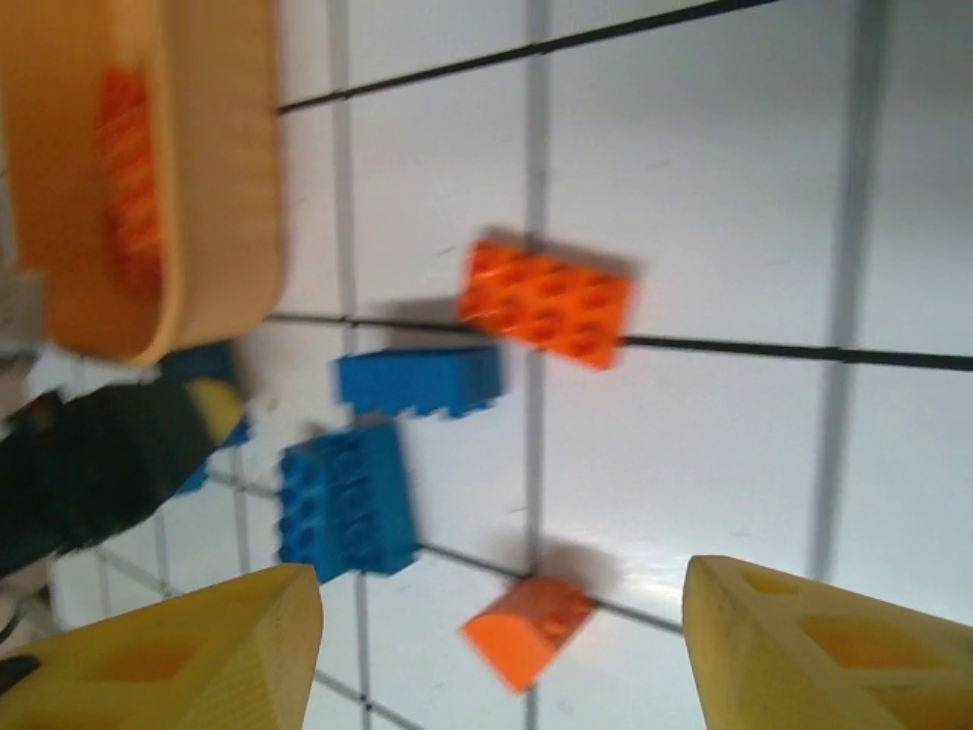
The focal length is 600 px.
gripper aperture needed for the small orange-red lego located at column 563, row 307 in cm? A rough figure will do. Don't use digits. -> Three centimetres.
